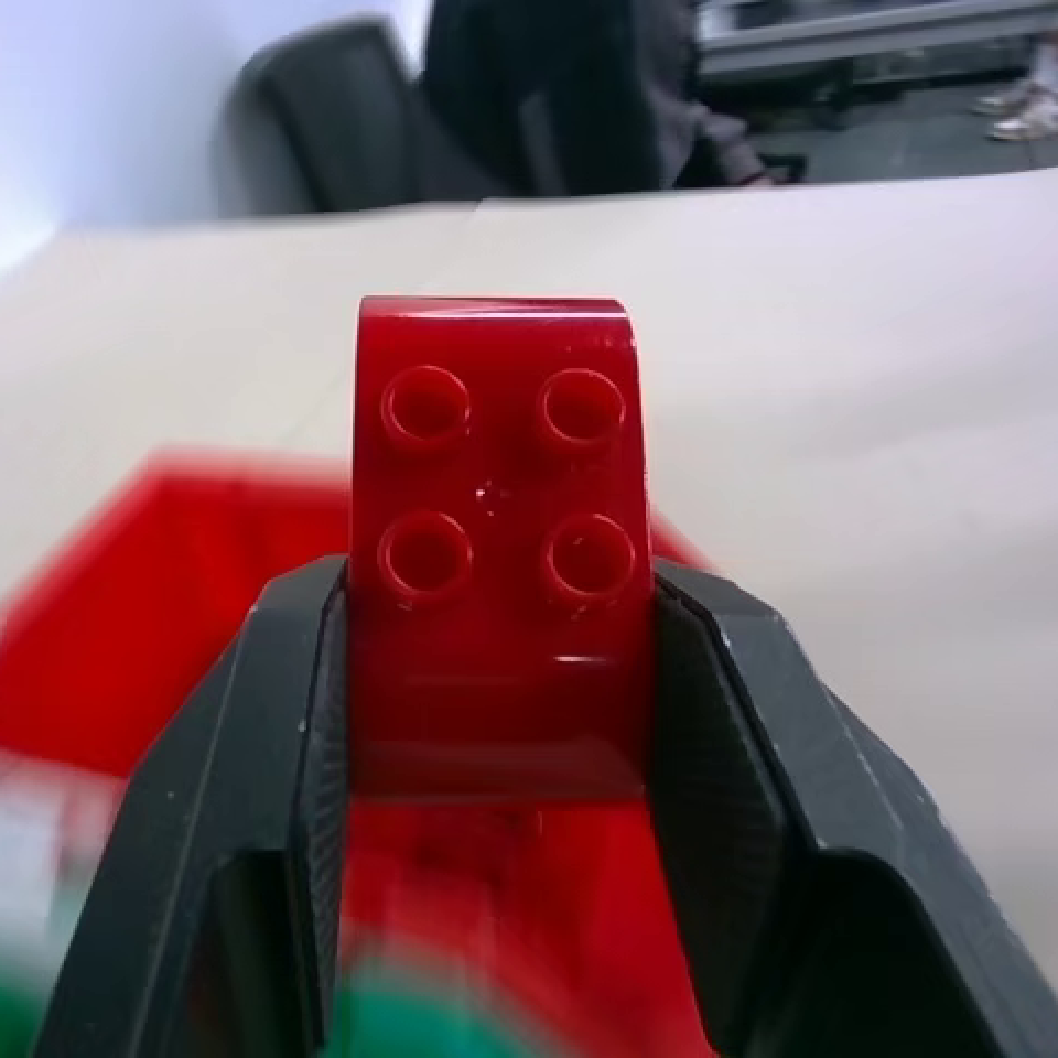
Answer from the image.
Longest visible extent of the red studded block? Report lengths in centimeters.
About 5.3 cm
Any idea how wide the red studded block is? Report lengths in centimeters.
About 3.0 cm
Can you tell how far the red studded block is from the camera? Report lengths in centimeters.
About 8.8 cm
